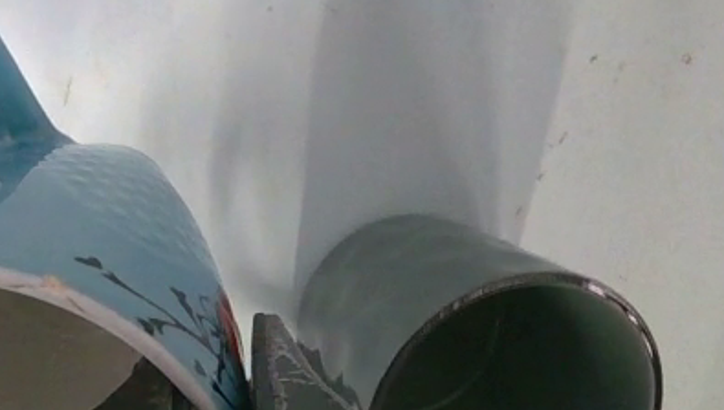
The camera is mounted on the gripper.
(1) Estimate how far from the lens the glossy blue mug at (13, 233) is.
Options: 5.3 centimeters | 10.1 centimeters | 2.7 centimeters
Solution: 10.1 centimeters
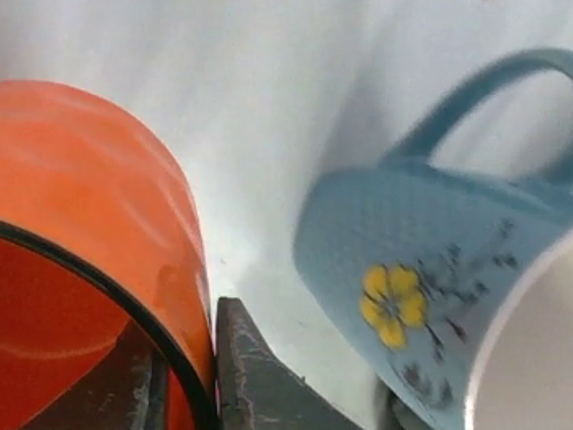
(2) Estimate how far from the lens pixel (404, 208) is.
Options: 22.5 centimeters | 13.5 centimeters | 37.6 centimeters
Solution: 22.5 centimeters
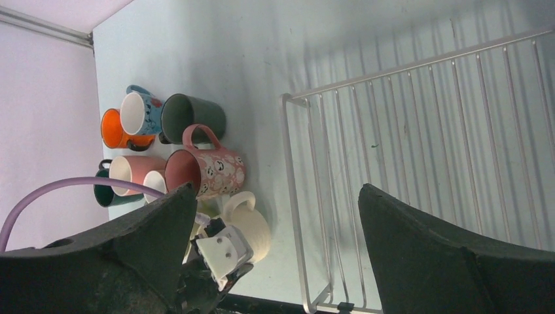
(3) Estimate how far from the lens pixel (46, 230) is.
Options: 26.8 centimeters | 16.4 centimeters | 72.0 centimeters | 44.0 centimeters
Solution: 72.0 centimeters
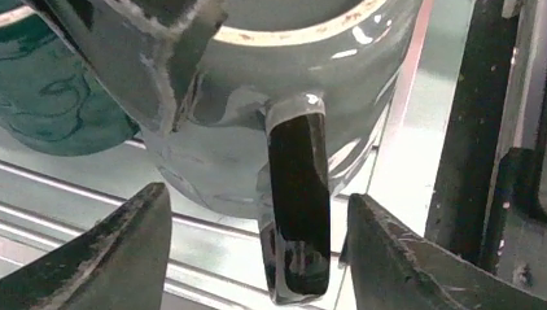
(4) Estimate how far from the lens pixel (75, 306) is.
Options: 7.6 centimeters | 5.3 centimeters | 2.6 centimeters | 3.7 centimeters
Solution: 7.6 centimeters
